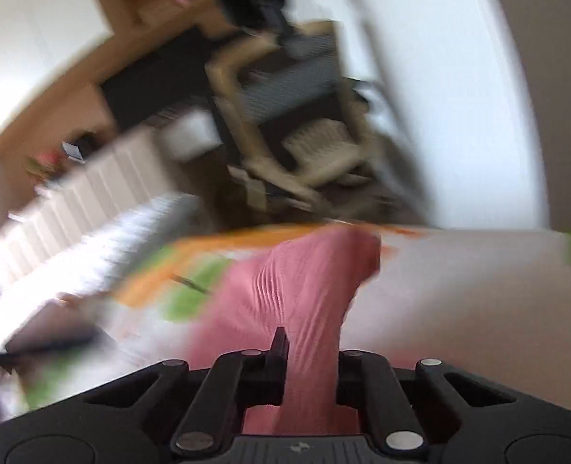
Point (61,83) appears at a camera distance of 64.2 inches.
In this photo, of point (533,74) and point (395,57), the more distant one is point (395,57).
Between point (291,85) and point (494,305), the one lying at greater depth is point (291,85).
